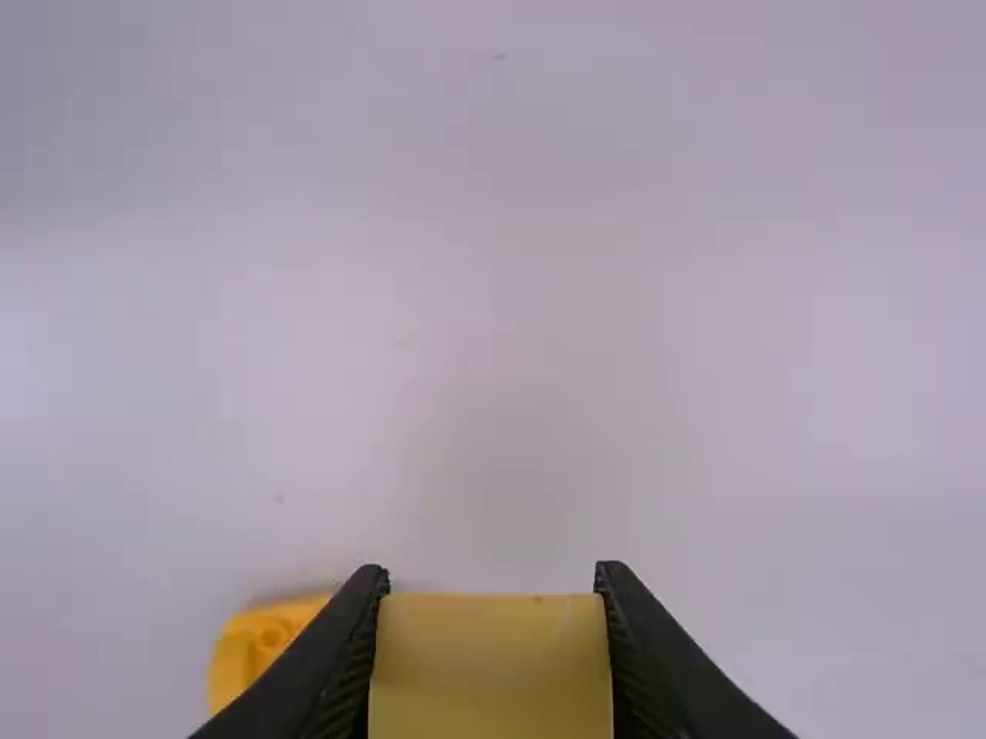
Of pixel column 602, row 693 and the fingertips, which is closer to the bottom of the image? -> pixel column 602, row 693
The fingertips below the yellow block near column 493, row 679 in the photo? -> no
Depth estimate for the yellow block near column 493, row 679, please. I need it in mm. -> 76
